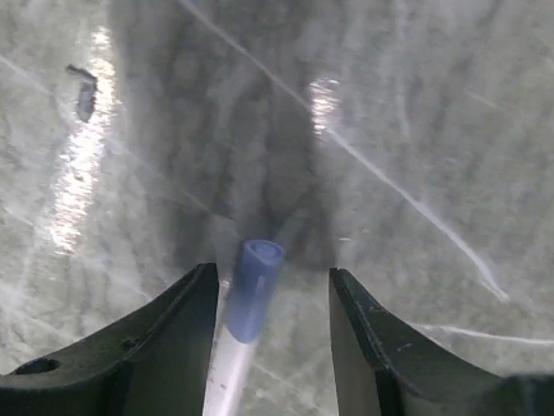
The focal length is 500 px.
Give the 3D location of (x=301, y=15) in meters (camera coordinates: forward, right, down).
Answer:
(0.122, 0.006, -0.047)

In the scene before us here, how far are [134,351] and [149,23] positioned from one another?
3.00 inches

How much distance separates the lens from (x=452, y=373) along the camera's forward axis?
0.071 metres

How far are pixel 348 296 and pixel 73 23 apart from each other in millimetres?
89

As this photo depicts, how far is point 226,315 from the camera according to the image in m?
0.160

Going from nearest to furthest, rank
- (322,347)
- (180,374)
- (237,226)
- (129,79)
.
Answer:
(180,374) → (129,79) → (237,226) → (322,347)

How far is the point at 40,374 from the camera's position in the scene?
0.227ft

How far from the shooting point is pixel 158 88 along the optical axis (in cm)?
12.6

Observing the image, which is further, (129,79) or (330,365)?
(330,365)

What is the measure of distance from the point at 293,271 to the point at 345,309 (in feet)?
0.170

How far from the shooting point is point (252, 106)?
0.131m

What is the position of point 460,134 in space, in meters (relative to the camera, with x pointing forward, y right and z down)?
(0.141, 0.053, -0.021)

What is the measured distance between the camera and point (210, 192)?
141 mm

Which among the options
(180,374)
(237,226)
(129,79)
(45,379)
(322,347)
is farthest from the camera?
(322,347)

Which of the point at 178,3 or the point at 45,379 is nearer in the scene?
the point at 45,379

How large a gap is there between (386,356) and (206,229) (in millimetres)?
79

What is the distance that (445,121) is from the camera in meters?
0.139

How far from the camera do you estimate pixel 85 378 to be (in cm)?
6.6

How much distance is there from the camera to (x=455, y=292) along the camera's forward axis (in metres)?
0.170

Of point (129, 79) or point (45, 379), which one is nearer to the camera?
point (45, 379)

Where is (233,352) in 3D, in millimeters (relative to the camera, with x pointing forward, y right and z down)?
(163, -14, 47)

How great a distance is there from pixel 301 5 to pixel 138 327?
0.270ft

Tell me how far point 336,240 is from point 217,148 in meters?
0.047
